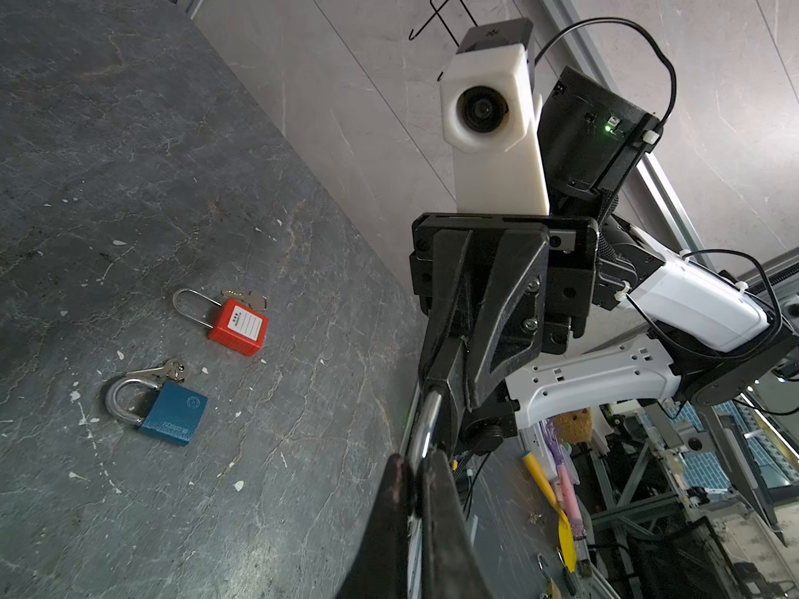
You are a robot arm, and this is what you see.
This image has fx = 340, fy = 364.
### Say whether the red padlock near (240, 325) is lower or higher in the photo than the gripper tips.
higher

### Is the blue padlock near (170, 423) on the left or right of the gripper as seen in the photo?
left

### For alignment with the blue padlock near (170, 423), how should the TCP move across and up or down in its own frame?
left by 18.3 centimetres, down by 11.2 centimetres

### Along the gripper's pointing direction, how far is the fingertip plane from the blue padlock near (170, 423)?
~12.2 centimetres

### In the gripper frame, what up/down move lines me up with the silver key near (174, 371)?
down by 9.9 centimetres

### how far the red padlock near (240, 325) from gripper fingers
~29.4 centimetres

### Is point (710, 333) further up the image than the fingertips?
yep

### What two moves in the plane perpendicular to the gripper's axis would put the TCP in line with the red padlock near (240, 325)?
left by 17.2 centimetres, down by 9.5 centimetres

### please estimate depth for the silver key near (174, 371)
~28.1 centimetres

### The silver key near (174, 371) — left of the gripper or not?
yep

